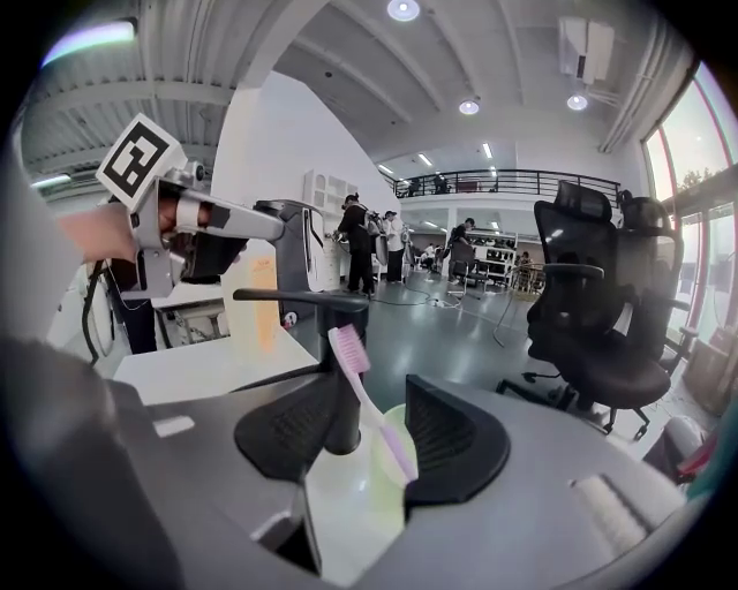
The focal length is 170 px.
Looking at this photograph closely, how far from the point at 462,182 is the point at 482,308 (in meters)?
4.633

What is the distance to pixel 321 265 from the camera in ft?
5.260

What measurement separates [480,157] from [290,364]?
8305 mm

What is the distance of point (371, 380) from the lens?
88.8 centimetres

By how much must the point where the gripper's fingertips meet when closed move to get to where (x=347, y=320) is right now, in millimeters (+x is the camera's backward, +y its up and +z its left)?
(-17, 31, 10)

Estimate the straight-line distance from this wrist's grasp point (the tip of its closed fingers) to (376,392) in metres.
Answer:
0.847

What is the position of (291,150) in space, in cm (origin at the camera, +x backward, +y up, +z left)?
(-200.5, 204.5, 117.4)

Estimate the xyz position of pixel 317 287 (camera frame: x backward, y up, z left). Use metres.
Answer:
(-1.594, 0.025, 0.506)

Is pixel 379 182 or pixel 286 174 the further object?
pixel 379 182

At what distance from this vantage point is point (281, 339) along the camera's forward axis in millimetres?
361

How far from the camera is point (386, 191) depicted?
12.761 feet

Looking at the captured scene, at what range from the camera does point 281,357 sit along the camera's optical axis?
306mm

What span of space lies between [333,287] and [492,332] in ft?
7.203

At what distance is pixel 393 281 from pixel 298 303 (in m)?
2.602

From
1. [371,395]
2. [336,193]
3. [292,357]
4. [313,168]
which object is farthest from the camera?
[336,193]

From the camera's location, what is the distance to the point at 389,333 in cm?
145.9

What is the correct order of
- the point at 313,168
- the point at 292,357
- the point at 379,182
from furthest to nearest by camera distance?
the point at 379,182, the point at 313,168, the point at 292,357

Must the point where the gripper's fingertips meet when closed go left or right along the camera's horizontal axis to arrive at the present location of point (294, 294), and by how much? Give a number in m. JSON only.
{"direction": "left", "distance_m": 0.052}

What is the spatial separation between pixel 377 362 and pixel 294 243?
1.087m

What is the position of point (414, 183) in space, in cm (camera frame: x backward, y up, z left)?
(-592.4, 405.0, -163.3)

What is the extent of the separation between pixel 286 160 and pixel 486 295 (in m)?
4.163

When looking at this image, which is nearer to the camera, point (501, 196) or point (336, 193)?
point (336, 193)

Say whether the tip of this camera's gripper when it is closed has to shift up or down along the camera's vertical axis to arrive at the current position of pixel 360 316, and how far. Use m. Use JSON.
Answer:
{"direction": "up", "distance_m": 0.034}

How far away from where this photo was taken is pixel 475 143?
4428mm

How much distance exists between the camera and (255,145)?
62.27 inches

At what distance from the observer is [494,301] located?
2723mm

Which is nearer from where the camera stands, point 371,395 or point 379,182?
point 371,395
